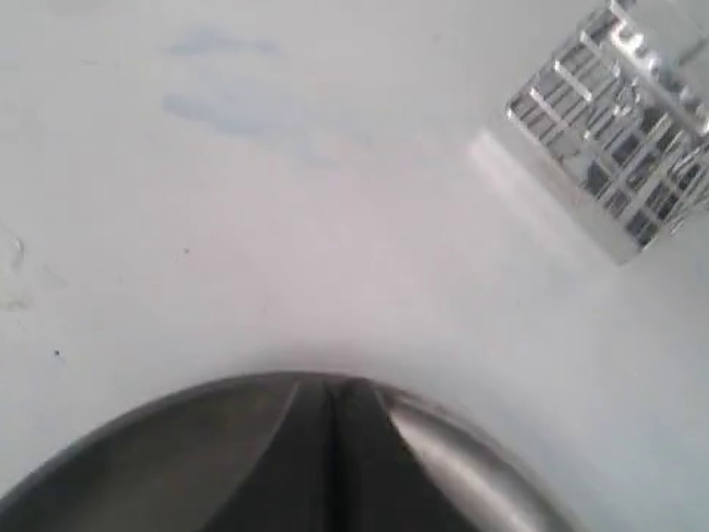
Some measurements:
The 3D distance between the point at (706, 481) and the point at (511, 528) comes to eleven centimetres.
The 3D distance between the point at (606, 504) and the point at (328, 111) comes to twenty-one centimetres.
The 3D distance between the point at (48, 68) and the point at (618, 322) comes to twenty-eight centimetres.
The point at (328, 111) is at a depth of thirty-four centimetres.
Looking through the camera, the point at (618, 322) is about thirty-five centimetres away.
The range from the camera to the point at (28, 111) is twenty-seven centimetres.
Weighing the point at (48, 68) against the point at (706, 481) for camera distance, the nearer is the point at (48, 68).
